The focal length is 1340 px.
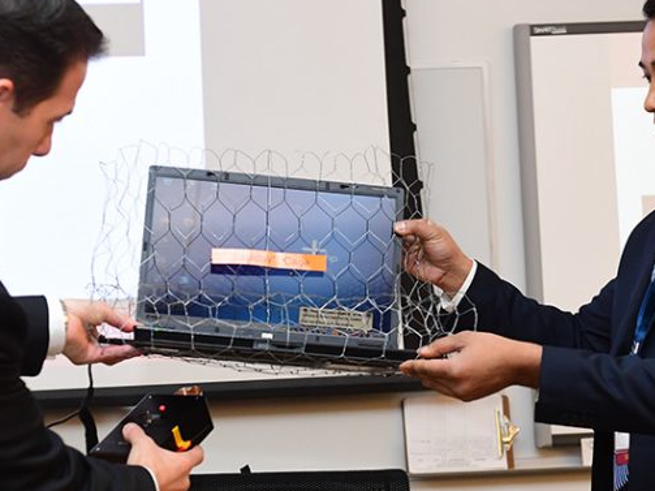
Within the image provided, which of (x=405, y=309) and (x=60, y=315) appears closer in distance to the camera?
(x=60, y=315)

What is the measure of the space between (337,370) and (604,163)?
1535 millimetres

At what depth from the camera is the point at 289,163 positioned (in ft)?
10.1

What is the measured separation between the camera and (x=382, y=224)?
1.92m

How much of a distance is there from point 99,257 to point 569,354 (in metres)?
1.42

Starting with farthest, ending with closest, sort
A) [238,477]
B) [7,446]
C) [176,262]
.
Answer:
1. [238,477]
2. [176,262]
3. [7,446]

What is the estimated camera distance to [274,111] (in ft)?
10.1

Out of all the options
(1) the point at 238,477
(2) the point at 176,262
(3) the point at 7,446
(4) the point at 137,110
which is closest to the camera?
(3) the point at 7,446

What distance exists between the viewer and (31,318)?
1802 mm

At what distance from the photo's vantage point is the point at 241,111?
306cm

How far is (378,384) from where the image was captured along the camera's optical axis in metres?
3.11

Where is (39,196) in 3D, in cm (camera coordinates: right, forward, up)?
(-65, 300, 11)

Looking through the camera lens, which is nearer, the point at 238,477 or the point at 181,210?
the point at 181,210

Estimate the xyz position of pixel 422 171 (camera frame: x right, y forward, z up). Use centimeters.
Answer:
(22, 317, 18)

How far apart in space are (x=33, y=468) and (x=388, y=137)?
1826 mm

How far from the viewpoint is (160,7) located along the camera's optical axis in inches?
120

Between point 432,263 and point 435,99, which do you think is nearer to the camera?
point 432,263

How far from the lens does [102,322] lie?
1903mm

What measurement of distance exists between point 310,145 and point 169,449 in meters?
1.43

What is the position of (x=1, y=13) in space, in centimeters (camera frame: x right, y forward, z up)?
(-34, 138, 24)

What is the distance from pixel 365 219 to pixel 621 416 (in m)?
0.45

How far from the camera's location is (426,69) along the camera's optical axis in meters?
3.21

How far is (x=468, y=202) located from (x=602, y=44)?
0.50m
